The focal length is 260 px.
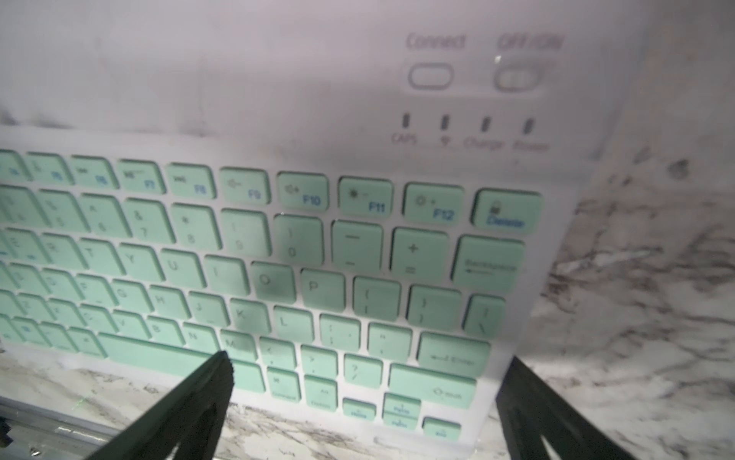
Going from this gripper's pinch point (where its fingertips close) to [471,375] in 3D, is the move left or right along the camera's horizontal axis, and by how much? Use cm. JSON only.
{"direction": "right", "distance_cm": 3.8}

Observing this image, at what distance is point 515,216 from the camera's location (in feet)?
0.223

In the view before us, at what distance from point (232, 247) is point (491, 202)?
0.081 metres

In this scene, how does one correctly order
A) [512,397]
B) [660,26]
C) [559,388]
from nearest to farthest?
[660,26] → [512,397] → [559,388]

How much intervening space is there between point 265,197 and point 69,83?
2.62 inches

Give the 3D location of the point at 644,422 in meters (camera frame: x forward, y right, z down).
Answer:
(0.101, 0.112, 0.072)

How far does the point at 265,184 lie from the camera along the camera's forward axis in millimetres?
76

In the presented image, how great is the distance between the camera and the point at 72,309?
0.369 ft

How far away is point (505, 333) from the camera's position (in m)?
0.081

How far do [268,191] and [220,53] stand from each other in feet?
0.116

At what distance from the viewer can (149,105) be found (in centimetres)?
7.5

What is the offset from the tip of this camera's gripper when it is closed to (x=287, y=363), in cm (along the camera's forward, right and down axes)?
(0.8, -3.0, 0.1)

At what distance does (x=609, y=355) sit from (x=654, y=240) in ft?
0.143

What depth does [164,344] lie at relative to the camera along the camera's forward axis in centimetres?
11.3

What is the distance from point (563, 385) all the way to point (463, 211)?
0.087 meters

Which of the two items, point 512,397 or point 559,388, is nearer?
point 512,397

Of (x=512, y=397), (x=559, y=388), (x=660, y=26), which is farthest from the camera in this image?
(x=559, y=388)

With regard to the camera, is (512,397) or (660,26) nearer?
(660,26)

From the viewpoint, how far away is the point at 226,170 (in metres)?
0.077

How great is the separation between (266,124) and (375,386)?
0.311 ft

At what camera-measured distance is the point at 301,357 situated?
101mm

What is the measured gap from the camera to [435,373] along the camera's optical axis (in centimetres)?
9.3

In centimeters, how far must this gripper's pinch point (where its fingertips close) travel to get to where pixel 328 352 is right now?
1.4

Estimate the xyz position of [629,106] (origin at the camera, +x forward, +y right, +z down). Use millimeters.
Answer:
(61, 64, -26)

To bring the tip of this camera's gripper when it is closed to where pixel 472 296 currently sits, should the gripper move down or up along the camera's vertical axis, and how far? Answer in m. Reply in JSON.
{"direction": "up", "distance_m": 0.030}

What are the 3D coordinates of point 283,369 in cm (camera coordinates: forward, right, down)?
(10.5, -3.1, 5.5)

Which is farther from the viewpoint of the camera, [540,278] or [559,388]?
[559,388]
